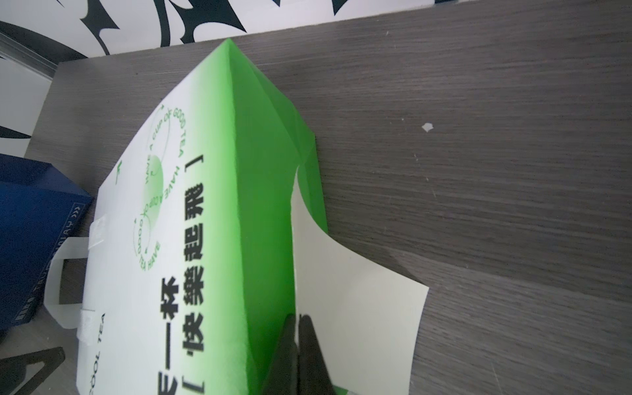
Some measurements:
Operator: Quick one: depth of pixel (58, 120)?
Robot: 0.421 m from the camera.
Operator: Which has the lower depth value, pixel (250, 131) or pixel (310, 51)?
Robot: Pixel (250, 131) is the nearer one.
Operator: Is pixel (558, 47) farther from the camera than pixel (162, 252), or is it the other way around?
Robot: Looks like pixel (558, 47).
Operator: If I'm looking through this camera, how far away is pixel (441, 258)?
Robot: The camera is 0.156 m from pixel (441, 258).
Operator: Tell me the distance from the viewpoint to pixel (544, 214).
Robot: 0.142 m or so.
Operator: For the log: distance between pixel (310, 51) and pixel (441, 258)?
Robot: About 0.227 m, straight-line.
